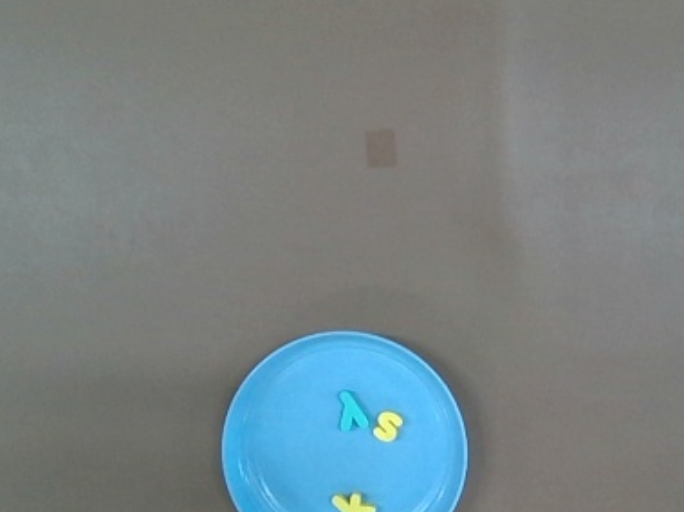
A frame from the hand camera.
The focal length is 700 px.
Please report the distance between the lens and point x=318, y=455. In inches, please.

22.6 in

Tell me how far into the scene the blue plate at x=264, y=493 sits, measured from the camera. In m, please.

0.577 m

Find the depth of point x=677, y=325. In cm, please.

53.6 cm

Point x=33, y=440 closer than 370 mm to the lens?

No

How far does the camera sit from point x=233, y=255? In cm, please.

59.2 cm

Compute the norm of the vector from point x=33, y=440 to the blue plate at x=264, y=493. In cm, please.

20.2 cm

